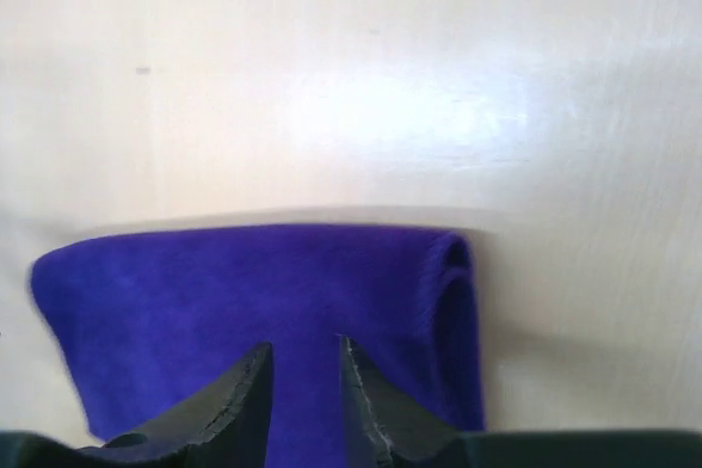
side-to-side offset of the purple towel at (151, 313) from fingertips
A rough figure will do.
left by 8 centimetres

How far does the purple towel at (151, 313) lie from the point of view of this shot? A rough figure will do.
roughly 24 centimetres

